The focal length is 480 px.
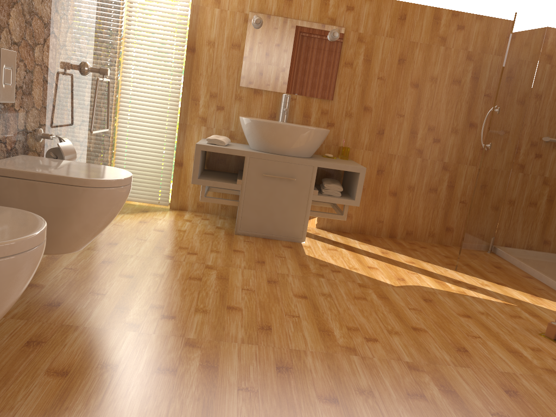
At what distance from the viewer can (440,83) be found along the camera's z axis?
3613 millimetres

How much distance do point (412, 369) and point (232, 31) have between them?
8.63 feet

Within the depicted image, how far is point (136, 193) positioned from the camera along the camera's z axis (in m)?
3.65

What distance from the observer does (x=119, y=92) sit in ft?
11.5

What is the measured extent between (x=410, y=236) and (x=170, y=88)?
220cm

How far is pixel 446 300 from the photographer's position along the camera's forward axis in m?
2.59

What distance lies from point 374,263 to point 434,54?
166 cm

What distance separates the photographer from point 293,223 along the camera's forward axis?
3263 millimetres

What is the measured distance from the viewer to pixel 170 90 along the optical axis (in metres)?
3.65

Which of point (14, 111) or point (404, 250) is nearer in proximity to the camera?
point (14, 111)

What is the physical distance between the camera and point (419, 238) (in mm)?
3861

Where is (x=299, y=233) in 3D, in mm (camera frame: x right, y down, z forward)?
(146, 172, 3279)

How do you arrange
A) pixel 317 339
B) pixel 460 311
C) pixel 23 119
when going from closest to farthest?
pixel 317 339
pixel 23 119
pixel 460 311

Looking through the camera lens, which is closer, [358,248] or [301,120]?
[358,248]

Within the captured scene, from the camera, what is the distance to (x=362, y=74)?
11.7ft

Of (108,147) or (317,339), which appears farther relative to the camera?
(108,147)

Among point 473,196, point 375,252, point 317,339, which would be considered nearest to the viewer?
point 317,339

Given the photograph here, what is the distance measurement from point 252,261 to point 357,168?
994 millimetres

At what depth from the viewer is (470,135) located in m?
3.71

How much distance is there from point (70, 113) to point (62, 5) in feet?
1.83

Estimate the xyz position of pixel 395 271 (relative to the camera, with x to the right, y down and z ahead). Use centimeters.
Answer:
(73, 39, 298)

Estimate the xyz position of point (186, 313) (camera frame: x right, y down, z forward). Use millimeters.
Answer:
(-375, 430, 1972)

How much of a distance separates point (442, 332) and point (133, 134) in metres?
2.55
